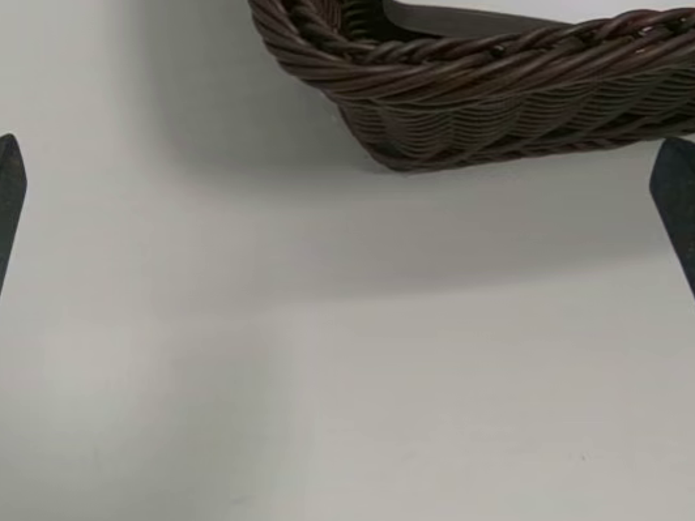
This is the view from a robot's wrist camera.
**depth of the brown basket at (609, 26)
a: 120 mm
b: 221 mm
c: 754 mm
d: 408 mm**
b: 221 mm

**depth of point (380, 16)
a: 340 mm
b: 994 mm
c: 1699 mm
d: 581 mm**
a: 340 mm

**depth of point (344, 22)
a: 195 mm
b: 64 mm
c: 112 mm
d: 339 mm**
d: 339 mm

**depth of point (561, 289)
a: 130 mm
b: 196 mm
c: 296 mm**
c: 296 mm

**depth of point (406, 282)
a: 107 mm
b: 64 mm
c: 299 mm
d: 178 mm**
c: 299 mm

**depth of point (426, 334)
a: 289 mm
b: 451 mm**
a: 289 mm

